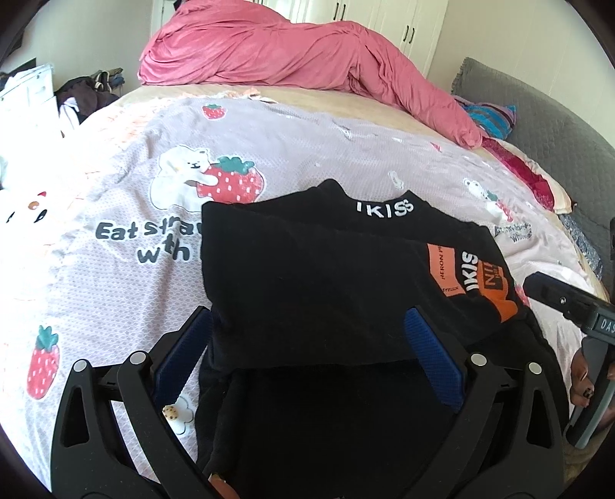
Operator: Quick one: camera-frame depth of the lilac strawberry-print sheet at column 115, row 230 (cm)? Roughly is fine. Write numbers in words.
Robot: nineteen centimetres
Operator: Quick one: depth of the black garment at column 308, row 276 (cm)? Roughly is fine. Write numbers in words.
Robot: nineteen centimetres
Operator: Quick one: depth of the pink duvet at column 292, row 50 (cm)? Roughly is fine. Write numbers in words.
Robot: seventy-one centimetres
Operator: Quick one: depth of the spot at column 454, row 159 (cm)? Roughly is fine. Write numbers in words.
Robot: fifty-four centimetres
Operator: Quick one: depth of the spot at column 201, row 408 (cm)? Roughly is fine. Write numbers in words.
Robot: eleven centimetres
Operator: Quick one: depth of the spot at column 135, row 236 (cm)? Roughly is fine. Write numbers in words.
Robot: nineteen centimetres
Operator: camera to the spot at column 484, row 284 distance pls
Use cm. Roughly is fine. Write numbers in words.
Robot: twenty-two centimetres
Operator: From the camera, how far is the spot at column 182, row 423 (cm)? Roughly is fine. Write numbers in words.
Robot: ten centimetres
